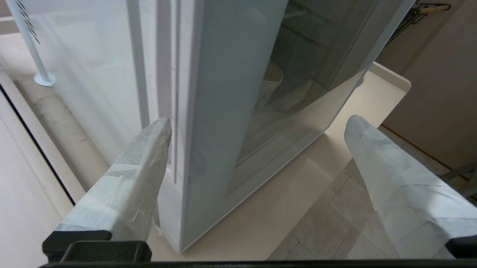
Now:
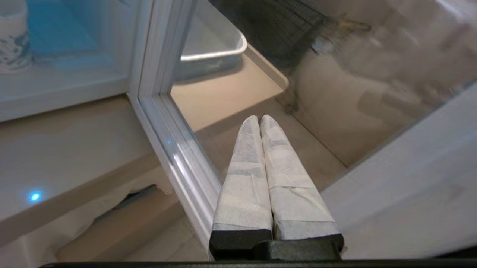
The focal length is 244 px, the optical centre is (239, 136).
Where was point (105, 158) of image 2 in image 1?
[314, 177]
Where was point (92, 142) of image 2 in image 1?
[299, 164]
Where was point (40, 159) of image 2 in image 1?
[275, 184]
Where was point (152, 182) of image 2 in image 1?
hidden
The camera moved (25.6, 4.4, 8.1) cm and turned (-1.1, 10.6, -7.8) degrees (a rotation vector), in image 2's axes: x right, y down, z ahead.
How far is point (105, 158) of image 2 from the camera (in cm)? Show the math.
Same point in image 1: (314, 177)
Lens distortion: small
Without the rotation = (314, 177) rotated by (1.1, -10.6, 7.8) degrees = (261, 177)
Parallax in x = 261 − 105 = 156 px
Pixels from centre = 261 − 239 = 22 px
Depth = (focal length × move right − pixels from centre × move ahead) ÷ parallax = (244 × 25.6 − 22 × 8.1) ÷ 156 = (6246.4 − 178.2) ÷ 156 = 6068.2 ÷ 156 = 38.9 cm
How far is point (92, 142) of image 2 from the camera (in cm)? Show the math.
Same point in image 1: (299, 164)
Lens distortion: small
Without the rotation = (299, 164) rotated by (1.1, -10.6, 7.8) degrees = (249, 163)
Parallax in x = 249 − 92 = 157 px
Pixels from centre = 249 − 239 = 10 px
Depth = (focal length × move right − pixels from centre × move ahead) ÷ parallax = (244 × 25.6 − 10 × 8.1) ÷ 157 = (6246.4 − 81) ÷ 157 = 6165.4 ÷ 157 = 39.3 cm
